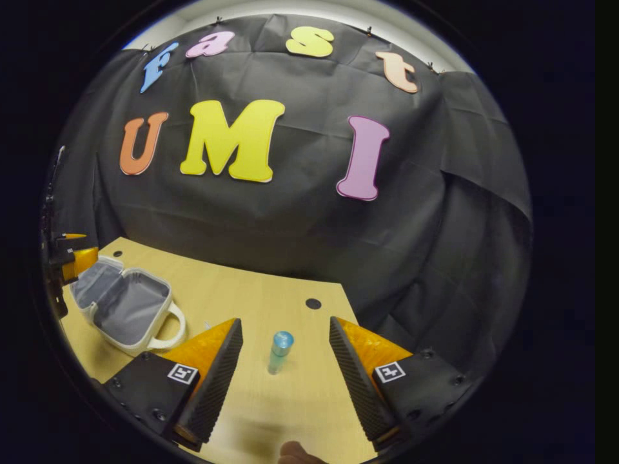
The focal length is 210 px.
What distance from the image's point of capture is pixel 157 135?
0.582 meters

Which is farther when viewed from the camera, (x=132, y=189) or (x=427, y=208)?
(x=427, y=208)

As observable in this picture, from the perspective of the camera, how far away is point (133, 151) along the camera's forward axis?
574mm

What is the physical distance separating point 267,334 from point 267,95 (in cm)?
83.2

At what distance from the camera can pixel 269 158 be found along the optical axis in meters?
0.619

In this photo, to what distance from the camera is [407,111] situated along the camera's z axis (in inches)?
25.10

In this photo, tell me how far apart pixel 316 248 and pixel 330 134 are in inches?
17.74

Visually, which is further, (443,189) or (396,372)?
(443,189)

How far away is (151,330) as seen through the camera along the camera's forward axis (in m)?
0.316

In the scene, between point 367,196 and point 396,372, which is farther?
point 367,196

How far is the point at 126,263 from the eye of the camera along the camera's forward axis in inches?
22.43

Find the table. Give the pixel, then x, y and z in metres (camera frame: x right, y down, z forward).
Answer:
(254,296), at (-0.171, 0.231, 0.625)

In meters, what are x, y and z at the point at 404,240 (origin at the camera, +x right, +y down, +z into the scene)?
(0.404, 0.032, 0.834)

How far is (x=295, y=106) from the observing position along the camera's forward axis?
0.583 m

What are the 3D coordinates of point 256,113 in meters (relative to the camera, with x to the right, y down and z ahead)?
(-0.154, -0.446, 0.575)

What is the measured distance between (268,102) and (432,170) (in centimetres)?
69.7

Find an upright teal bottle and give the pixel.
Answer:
[280, 350]

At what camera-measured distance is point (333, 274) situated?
2.724 feet

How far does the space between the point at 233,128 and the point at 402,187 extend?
64.5 centimetres
